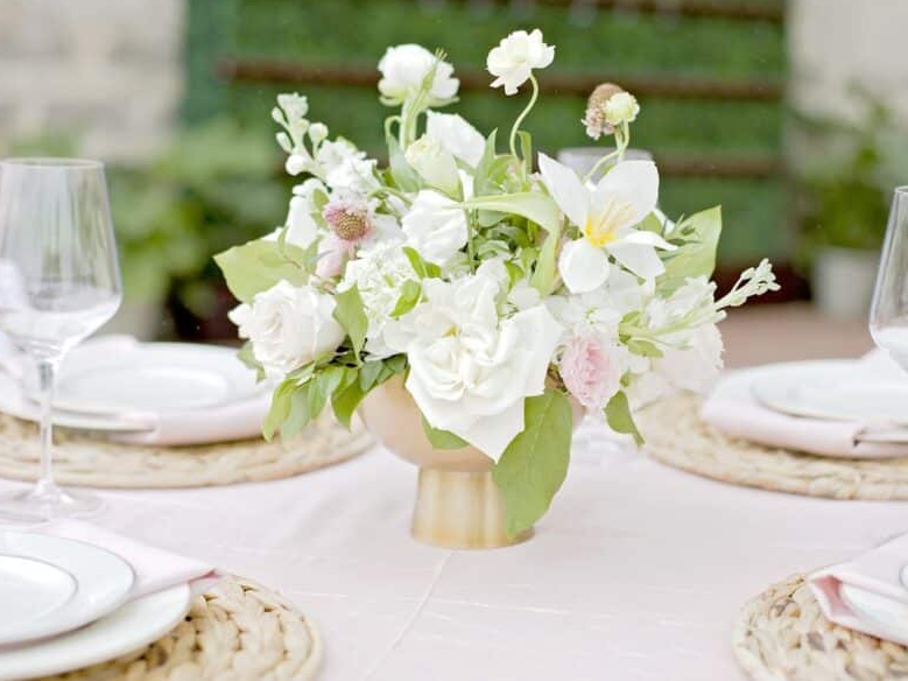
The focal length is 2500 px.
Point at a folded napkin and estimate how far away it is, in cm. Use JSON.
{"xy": [139, 557], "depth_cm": 154.8}
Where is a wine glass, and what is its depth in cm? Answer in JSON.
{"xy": [47, 292], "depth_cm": 175.9}
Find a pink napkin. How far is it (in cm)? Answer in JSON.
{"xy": [796, 429], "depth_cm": 191.5}
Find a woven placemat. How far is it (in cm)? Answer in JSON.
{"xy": [866, 476], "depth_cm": 187.2}
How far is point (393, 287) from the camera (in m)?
1.63
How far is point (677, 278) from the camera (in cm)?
172.6
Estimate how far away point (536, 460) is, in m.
1.63
